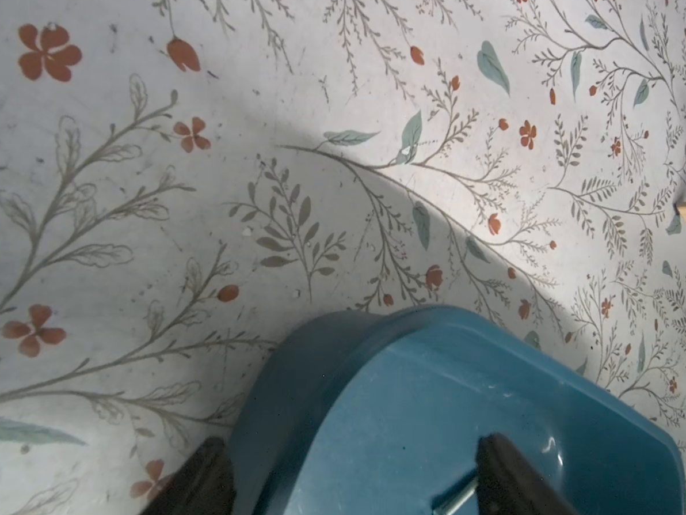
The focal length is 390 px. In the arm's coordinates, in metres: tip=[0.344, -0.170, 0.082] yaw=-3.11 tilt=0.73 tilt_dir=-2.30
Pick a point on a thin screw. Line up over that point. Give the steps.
Thin screw: pixel (452, 503)
Where the gripper would land: (268, 387)
Offset right in the picture ≈ 0.093 m
Offset up in the picture ≈ -0.069 m
Picture right, in the arm's axes = (cos(yaw), sin(yaw)) = (cos(-3.11), sin(-3.11)) = (-1.000, -0.032)
Picture up, in the arm's axes = (-sin(yaw), cos(yaw)) = (0.032, -1.000)
Move = offset right * picture right + offset up * picture up = 0.093 * (-1.000, -0.032) + (-0.069) * (0.032, -1.000) = (-0.095, 0.066) m
Goal = tip + move = (0.344, -0.170) + (-0.095, 0.066) = (0.249, -0.104) m
Length of the move = sqrt((-0.095)^2 + 0.066^2) = 0.116 m
Lined up already (within 0.02 m)? 0.116 >= 0.02, so no
